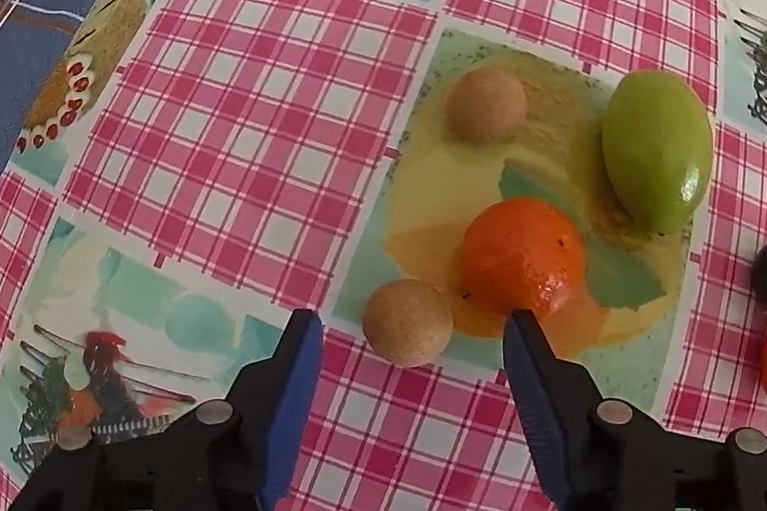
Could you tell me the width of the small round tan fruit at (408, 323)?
0.025 m
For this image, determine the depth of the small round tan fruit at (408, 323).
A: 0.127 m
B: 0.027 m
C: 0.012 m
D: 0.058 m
A
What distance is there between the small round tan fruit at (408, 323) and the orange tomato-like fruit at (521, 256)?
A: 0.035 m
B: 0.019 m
A
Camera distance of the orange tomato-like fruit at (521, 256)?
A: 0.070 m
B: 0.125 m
B
